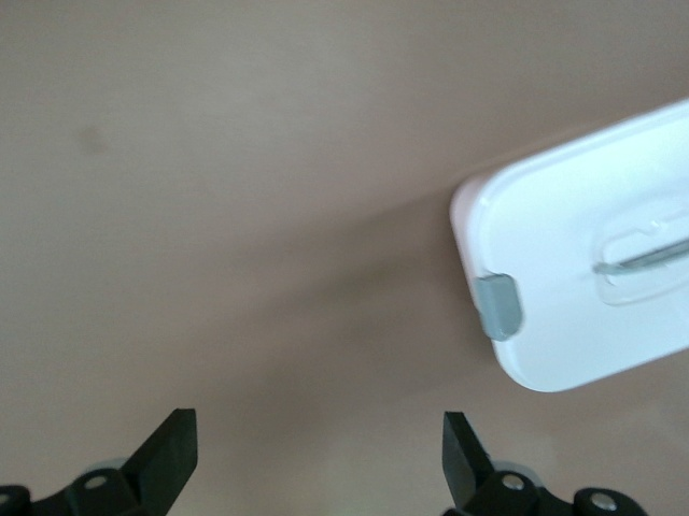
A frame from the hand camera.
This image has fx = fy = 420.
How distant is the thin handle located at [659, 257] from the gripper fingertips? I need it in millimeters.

~387 millimeters

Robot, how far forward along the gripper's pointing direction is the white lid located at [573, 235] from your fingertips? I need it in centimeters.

~22.2 centimeters

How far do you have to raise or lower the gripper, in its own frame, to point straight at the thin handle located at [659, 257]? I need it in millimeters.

up: 47 millimeters

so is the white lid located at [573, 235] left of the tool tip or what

no

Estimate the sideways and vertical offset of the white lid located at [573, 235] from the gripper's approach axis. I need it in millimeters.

right: 216 millimeters / up: 68 millimeters

